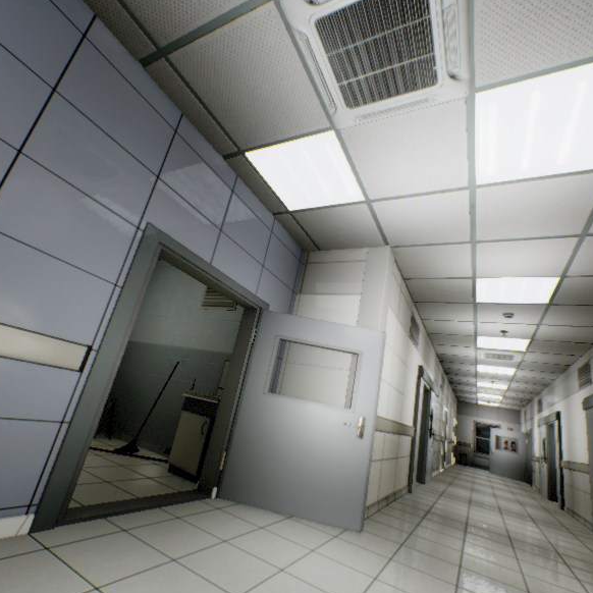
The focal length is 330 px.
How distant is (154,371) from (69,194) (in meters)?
3.95

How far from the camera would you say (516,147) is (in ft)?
8.57

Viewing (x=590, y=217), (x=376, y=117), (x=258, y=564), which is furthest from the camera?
(x=590, y=217)

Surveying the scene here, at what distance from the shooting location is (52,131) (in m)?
2.07

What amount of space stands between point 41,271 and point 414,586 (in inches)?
130

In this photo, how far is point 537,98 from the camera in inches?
88.0

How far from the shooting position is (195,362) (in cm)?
513

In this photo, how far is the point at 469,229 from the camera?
3.70 metres

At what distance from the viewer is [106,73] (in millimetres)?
2370

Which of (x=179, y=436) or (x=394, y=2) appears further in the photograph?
(x=179, y=436)

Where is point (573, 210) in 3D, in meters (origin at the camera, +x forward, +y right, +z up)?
(3.11, 2.61, 0.81)

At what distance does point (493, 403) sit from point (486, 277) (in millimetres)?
15330

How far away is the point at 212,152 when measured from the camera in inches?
129

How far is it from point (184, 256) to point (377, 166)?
196 centimetres

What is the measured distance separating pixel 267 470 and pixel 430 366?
6332 mm

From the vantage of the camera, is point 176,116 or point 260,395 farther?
point 260,395

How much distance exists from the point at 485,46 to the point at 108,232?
108 inches

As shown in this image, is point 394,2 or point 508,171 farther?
point 508,171

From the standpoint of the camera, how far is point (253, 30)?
2.19m

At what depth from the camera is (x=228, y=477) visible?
329cm

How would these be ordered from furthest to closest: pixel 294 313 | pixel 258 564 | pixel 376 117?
pixel 294 313
pixel 376 117
pixel 258 564

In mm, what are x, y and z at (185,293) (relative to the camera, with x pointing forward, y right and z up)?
(5852, -1987, 34)

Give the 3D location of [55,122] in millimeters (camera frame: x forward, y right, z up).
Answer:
(2087, -1522, 1092)
